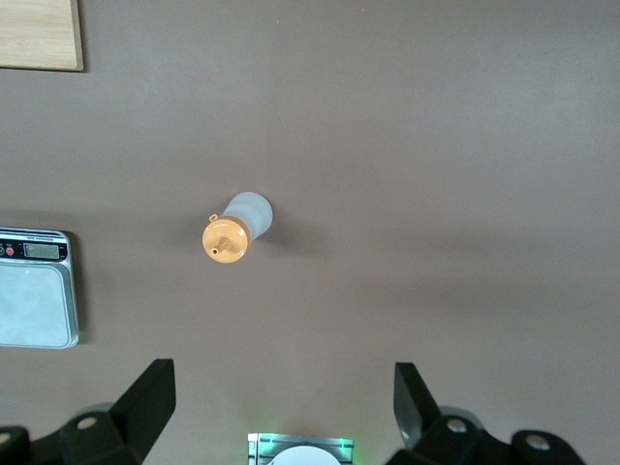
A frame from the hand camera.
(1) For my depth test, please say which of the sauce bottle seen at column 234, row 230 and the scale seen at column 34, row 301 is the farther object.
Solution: The scale
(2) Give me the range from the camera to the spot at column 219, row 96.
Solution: Roughly 54.2 cm
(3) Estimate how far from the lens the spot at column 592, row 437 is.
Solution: Roughly 67.5 cm
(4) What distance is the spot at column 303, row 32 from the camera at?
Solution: Roughly 51.7 cm
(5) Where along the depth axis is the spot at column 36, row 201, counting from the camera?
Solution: Roughly 58.9 cm
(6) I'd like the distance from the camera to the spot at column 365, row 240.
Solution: Roughly 59.1 cm
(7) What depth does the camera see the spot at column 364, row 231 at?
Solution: Roughly 58.8 cm
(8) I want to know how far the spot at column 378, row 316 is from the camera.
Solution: Roughly 62.5 cm
